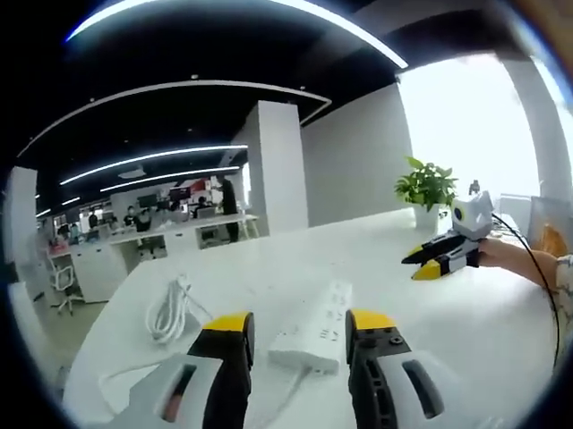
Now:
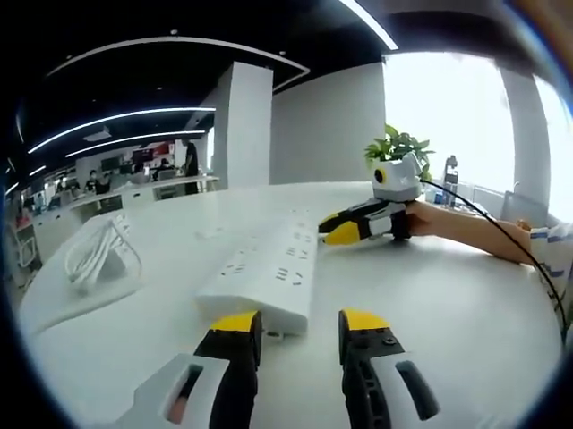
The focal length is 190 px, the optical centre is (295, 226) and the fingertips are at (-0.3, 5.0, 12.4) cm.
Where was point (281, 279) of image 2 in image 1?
[324, 337]
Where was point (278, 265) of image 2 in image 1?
[322, 327]
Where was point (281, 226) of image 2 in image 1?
[323, 288]
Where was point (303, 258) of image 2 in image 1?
[339, 320]
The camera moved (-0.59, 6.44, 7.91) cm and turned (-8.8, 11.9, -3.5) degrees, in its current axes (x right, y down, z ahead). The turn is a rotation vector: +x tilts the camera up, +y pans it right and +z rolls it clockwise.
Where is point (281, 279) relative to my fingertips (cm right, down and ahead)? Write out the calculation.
Same point in image 1: (324, 337)
Lens distortion: too large to triangulate
Depth by eye ≈ 15.1 cm
Right of the camera ≈ -1.1 cm
Down from the camera ≈ 4.4 cm
Offset = (right, down, depth) - fingertips = (-1.1, 4.4, 15.1) - (-0.3, 5.0, 12.4) = (-0.8, -0.6, 2.7) cm
Between the fingers? no
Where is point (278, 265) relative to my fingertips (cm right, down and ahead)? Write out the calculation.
Same point in image 1: (322, 327)
Lens distortion: too large to triangulate
Depth by eye ≈ 16.8 cm
Right of the camera ≈ -1.5 cm
Down from the camera ≈ 3.6 cm
Offset = (right, down, depth) - fingertips = (-1.5, 3.6, 16.8) - (-0.3, 5.0, 12.4) = (-1.2, -1.4, 4.4) cm
Between the fingers? no
